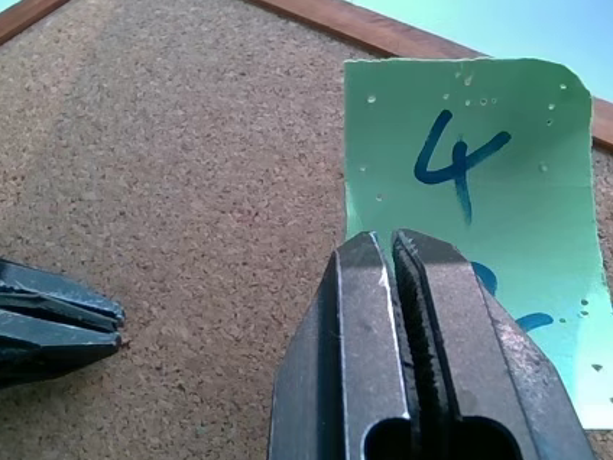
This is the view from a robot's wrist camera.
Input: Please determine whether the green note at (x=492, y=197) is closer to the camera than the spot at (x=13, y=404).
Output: Yes.
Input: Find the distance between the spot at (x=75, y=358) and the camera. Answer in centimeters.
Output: 14.4
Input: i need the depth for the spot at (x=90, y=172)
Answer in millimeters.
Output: 197
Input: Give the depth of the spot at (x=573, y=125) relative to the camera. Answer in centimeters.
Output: 11.8
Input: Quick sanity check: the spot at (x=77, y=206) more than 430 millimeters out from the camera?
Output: No.
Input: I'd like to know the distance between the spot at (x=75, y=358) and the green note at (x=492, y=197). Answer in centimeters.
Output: 10.8
